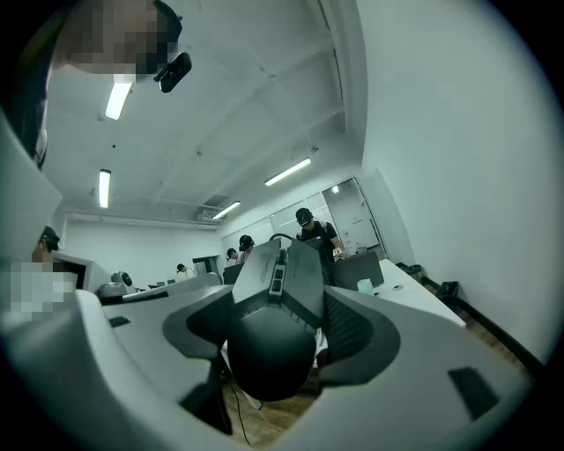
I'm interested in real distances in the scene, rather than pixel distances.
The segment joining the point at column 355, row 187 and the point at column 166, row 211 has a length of 549 centimeters.
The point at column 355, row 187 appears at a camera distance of 298 centimeters.
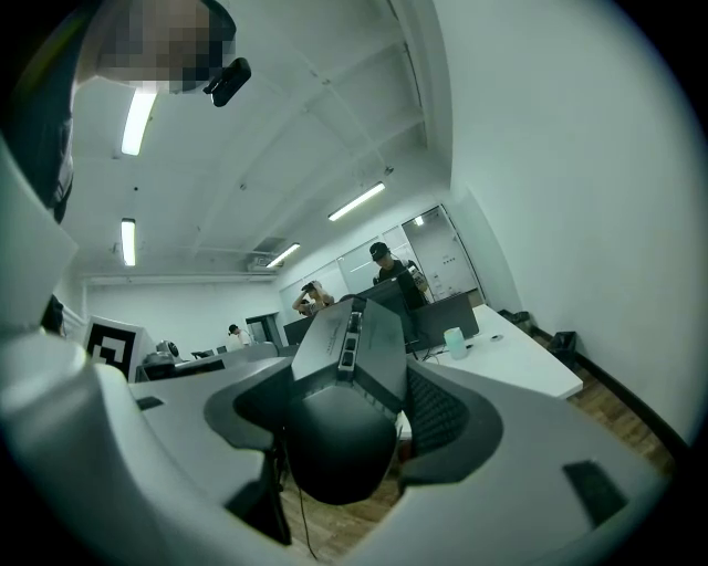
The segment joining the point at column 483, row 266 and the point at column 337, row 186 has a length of 326 centimeters.
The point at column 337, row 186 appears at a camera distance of 324 centimeters.
